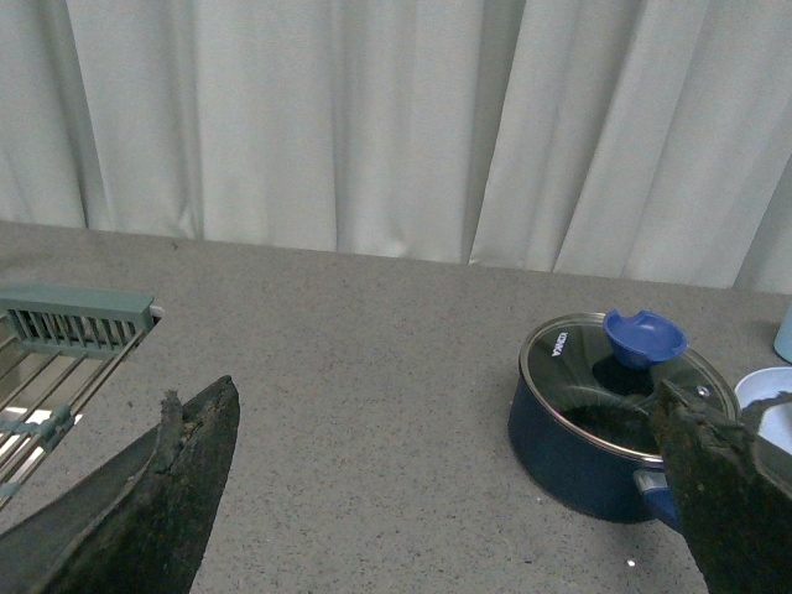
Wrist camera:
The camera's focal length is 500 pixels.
Prompt: Please report the up or down distance, in the wrist camera image, between the gripper's pointing line and the pot seen at (582,438). (in millimeters) Number only. Positive means up.
Response: -193

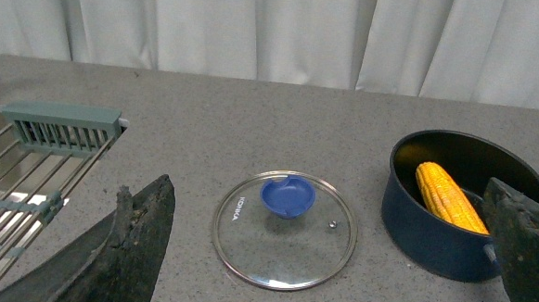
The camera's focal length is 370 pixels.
Prompt: Please report the up or down distance, in the wrist camera image, between the gripper's pointing line and the corn seen at (445,199). (in millimeters) Number only. Count up as positive.
Response: -221

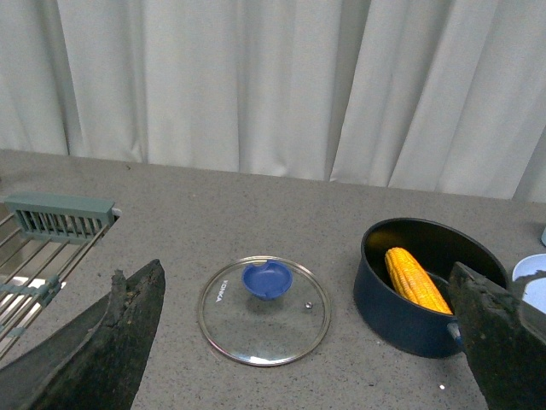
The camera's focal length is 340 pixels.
Prompt: Please report the up or down distance, in the wrist camera image, between the gripper's pointing line and the pot seen at (420,330). (in millimeters) Number only. Use signs: + is up.
Response: -231

